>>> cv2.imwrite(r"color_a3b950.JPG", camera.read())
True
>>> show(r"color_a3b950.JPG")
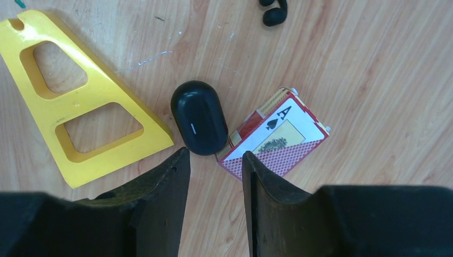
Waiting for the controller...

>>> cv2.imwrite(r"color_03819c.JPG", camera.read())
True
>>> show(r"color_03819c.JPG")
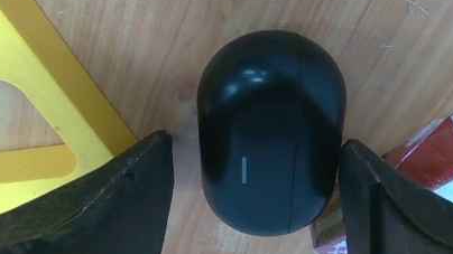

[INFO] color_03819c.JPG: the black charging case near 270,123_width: 0.038 m.
